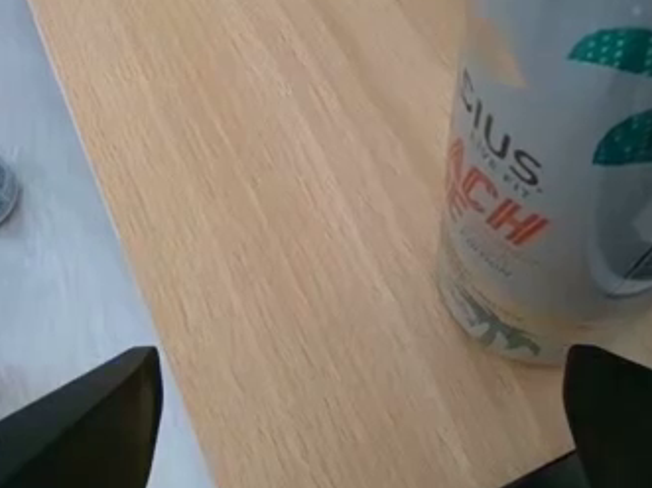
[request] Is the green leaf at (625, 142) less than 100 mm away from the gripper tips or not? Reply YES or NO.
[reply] YES
